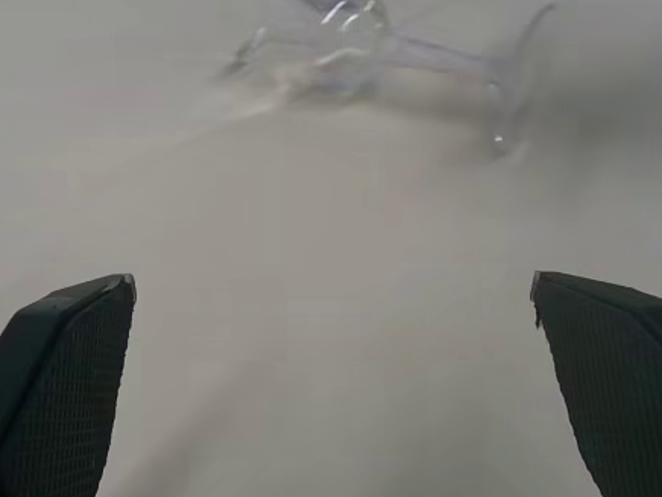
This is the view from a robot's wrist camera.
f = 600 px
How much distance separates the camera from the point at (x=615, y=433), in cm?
8.1 cm.
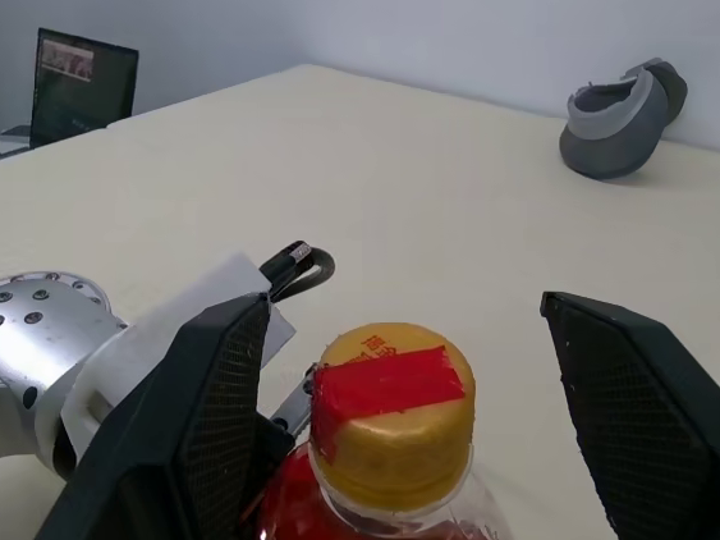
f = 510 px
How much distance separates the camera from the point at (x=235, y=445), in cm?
7.6 cm.
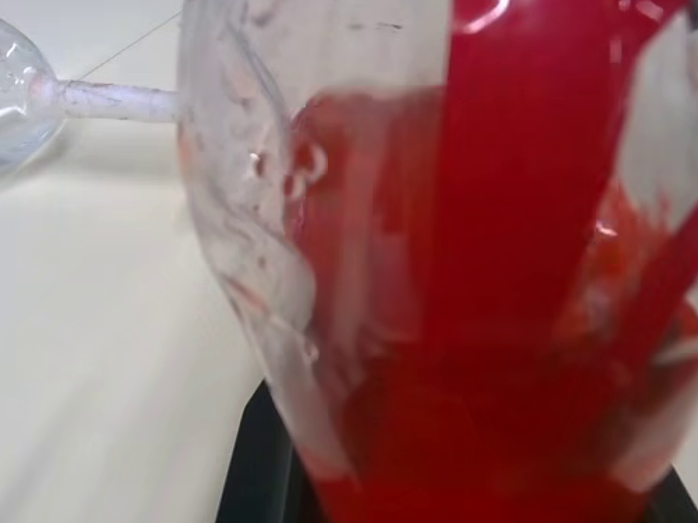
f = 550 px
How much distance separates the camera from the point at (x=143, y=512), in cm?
14.7 cm.
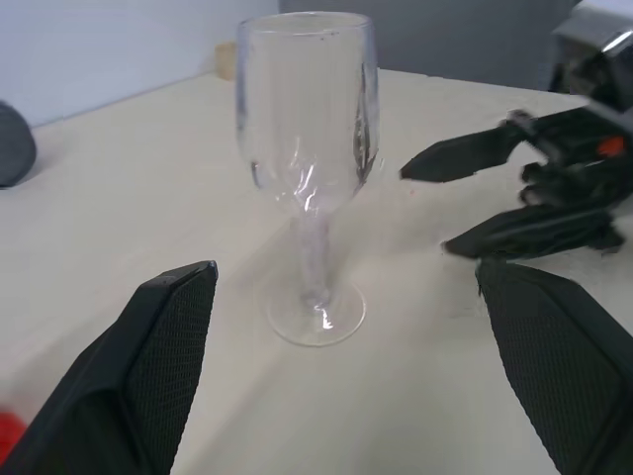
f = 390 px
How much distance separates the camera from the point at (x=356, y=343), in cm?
24.2 cm.
